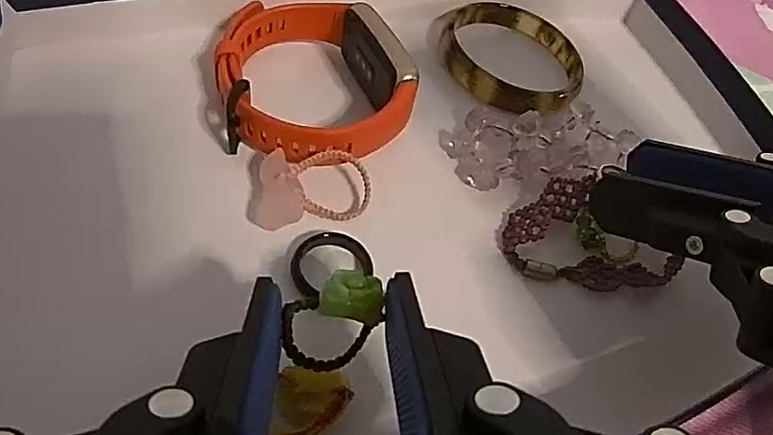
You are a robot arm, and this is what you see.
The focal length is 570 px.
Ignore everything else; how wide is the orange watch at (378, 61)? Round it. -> about 6 cm
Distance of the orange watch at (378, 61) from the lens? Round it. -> about 19 cm
